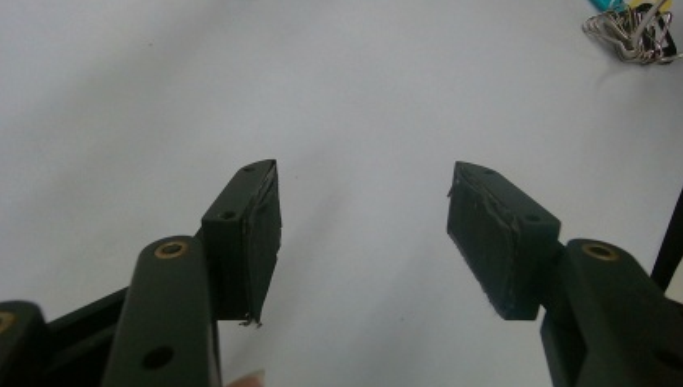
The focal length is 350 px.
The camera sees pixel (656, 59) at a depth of 24.9 centimeters.
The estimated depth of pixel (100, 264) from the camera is 13.6 centimeters.
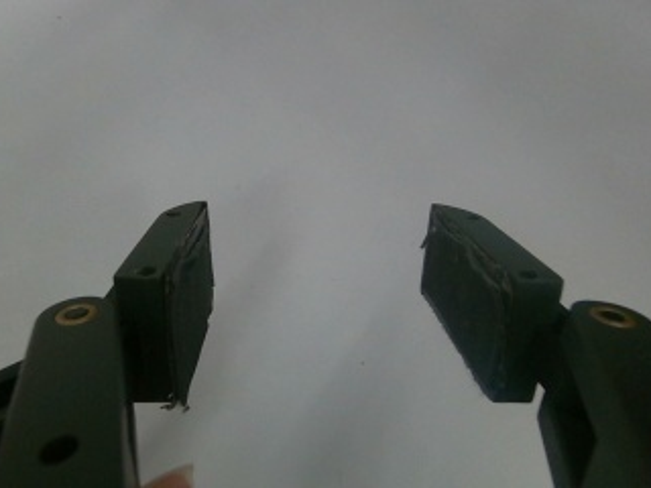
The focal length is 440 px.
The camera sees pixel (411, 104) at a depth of 20.6 centimeters.
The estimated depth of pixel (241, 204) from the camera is 16.2 centimeters.
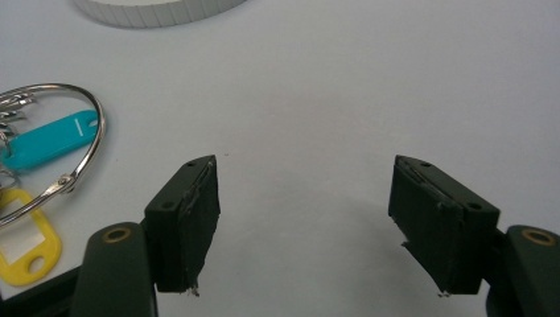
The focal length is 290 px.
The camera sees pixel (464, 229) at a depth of 6.3 centimeters.
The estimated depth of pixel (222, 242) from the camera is 11.8 centimeters.
